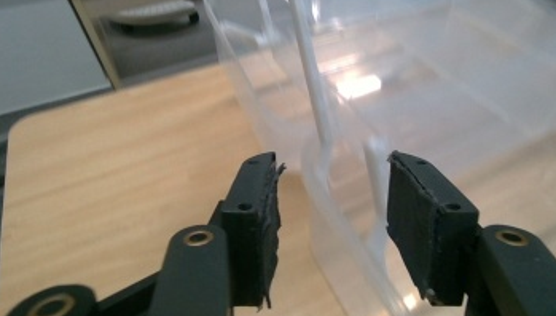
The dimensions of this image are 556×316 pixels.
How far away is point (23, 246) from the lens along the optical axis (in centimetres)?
30.2

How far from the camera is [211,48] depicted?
1689 mm

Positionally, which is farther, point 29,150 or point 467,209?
point 29,150

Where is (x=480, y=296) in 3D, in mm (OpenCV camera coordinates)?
(41, 28, 67)

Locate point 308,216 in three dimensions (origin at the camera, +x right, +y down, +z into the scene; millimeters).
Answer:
(27, 51, 305)

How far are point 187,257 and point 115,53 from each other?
1.872 metres

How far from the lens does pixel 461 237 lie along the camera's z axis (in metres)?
0.071

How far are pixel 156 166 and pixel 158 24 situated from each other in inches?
69.31

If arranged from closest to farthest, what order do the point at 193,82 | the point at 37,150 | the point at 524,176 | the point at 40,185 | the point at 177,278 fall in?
the point at 177,278, the point at 524,176, the point at 40,185, the point at 37,150, the point at 193,82

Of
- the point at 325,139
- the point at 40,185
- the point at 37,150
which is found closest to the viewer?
the point at 325,139

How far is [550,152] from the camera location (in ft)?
1.106

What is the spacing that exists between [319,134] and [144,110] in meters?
0.286

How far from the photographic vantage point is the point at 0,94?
1.252 m

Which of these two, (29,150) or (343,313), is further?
(29,150)

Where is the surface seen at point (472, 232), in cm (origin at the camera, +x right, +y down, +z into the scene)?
(4.1, 1.6, 7.1)

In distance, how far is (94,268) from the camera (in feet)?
0.932

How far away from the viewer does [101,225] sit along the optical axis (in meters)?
0.312

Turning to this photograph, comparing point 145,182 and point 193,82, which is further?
point 193,82

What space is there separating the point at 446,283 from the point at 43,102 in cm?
156.4

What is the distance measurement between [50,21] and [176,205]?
117.7 cm

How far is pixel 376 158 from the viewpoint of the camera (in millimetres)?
153

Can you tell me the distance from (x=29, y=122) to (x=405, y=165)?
455mm

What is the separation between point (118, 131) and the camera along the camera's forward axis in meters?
0.395
